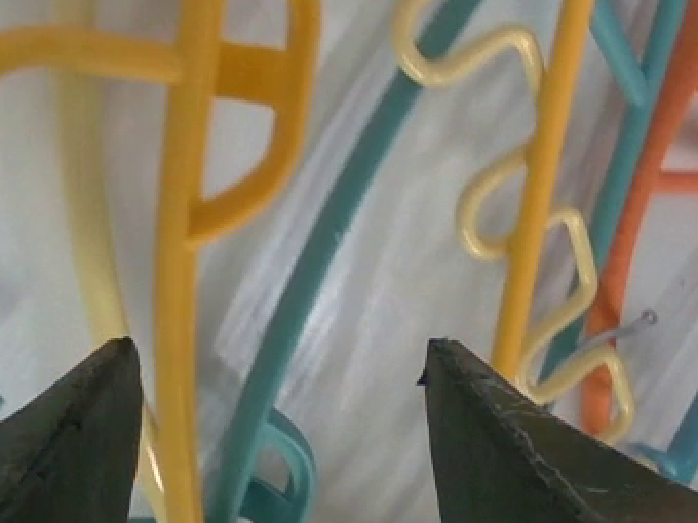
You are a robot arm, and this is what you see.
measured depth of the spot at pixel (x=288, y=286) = 199 mm
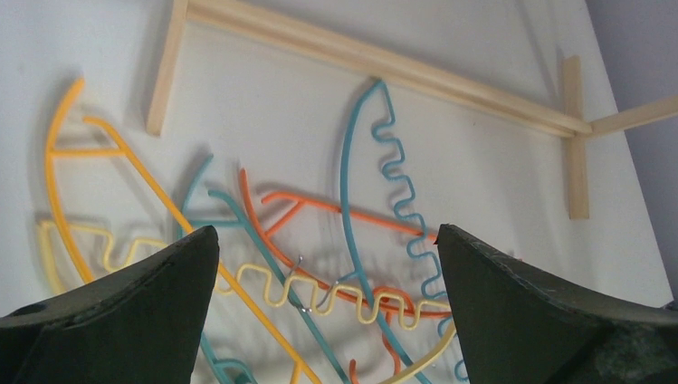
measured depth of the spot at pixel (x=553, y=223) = 582 mm
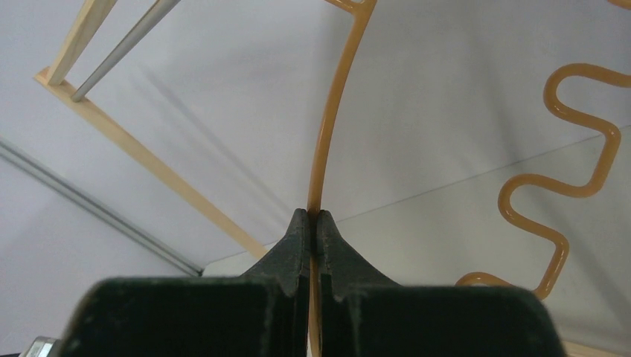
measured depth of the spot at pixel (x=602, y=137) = 568 mm
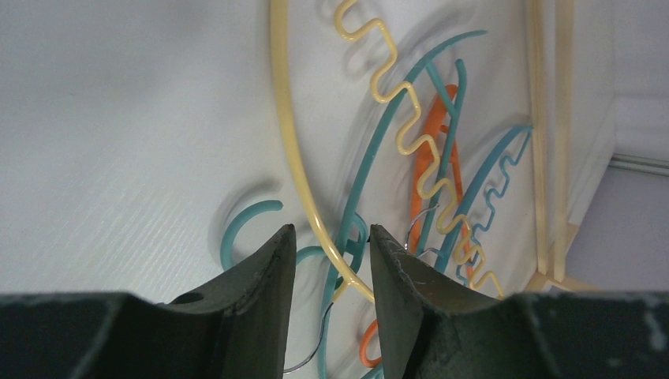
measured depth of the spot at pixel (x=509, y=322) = 36 mm
